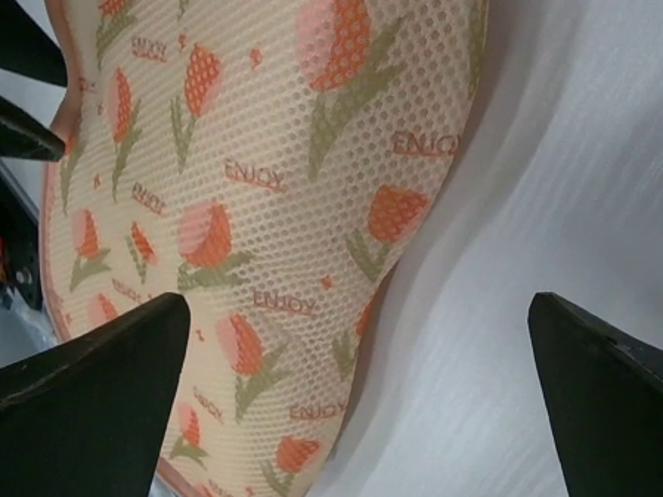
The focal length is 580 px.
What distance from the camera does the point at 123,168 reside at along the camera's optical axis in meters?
0.23

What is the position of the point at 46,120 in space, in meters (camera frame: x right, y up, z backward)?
(-0.193, 0.087, -0.401)

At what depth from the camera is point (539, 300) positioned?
143mm

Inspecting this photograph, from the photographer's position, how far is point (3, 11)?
0.767 feet

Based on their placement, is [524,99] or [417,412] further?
[417,412]

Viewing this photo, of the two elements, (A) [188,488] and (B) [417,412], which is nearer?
(B) [417,412]

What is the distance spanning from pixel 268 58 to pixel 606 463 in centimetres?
13.1

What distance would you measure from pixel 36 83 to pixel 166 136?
0.25 metres

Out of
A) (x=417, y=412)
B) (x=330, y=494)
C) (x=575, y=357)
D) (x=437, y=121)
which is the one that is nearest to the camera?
(x=575, y=357)

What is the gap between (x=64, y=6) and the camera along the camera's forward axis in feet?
0.77

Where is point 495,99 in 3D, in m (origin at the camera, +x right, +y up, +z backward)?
(0.049, 0.044, -0.168)

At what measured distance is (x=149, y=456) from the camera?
12.8cm

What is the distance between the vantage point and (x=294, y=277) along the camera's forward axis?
0.20 m

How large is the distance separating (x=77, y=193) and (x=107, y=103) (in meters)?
0.06

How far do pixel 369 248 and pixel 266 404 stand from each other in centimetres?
8.3

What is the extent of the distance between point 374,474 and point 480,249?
0.12 metres

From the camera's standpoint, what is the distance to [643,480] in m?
0.09

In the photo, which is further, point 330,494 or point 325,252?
point 330,494

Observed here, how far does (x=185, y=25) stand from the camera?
188mm

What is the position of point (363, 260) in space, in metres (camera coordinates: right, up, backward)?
(0.011, -0.004, -0.186)

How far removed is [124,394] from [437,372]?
0.13 metres

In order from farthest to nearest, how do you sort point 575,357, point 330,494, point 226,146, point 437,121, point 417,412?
point 330,494 → point 417,412 → point 226,146 → point 437,121 → point 575,357

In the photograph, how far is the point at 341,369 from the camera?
8.54 inches
